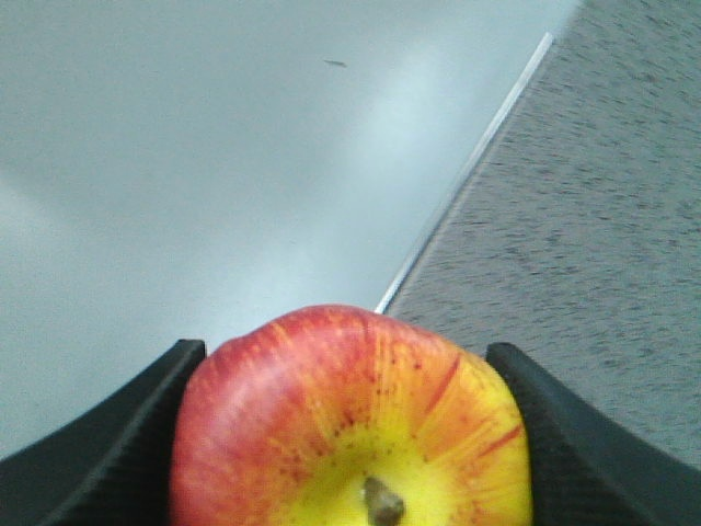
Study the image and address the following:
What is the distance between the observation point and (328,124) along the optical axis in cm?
117.8

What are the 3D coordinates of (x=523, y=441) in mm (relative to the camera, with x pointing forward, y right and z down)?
(93, 30, 34)

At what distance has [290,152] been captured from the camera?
1.162 metres

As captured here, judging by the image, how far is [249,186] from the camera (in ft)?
3.757

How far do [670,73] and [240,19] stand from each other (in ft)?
3.674

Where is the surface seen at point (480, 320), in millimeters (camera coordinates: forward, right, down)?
(242, 59, 34)

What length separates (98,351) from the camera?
3.579ft

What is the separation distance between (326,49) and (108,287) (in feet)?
2.274

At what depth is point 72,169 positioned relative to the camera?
1165 millimetres

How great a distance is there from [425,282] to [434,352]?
0.163 m

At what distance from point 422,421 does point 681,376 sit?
198 millimetres

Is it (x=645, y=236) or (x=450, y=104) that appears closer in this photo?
(x=645, y=236)

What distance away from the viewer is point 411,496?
0.291 feet

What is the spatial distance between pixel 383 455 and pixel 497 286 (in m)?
0.171

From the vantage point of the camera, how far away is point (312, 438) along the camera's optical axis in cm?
8.7

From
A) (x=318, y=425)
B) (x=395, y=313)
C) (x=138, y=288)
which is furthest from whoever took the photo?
(x=138, y=288)

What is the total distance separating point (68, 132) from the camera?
1.182m

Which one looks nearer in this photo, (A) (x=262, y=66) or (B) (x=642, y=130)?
(B) (x=642, y=130)

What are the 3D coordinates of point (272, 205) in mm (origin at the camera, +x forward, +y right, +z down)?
(1141, -159, -82)

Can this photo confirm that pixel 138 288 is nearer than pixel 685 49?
No

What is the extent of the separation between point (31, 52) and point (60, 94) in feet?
0.430

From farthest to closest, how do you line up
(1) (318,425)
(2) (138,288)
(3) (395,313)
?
(2) (138,288) → (3) (395,313) → (1) (318,425)

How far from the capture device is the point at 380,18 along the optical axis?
1226 millimetres
